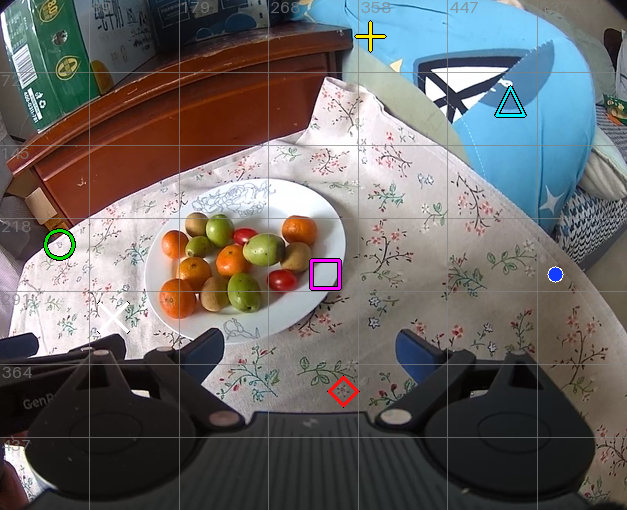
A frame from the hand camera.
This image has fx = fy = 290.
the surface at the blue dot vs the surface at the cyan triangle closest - The surface at the cyan triangle.
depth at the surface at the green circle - 33.1cm.
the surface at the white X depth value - 25.4cm.
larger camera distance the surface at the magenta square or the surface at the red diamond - The surface at the magenta square.
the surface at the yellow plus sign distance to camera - 24.6cm.
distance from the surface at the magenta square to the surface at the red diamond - 10.0cm.
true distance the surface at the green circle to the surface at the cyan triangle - 56.8cm.
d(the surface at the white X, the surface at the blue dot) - 41.1cm.
